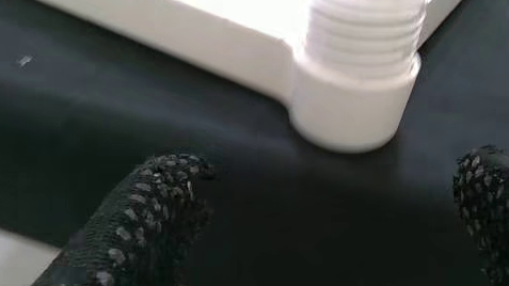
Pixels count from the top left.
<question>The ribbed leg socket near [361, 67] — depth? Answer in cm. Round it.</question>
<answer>Around 17 cm.</answer>
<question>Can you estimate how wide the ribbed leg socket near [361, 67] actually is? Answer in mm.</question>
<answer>52 mm, roughly.</answer>
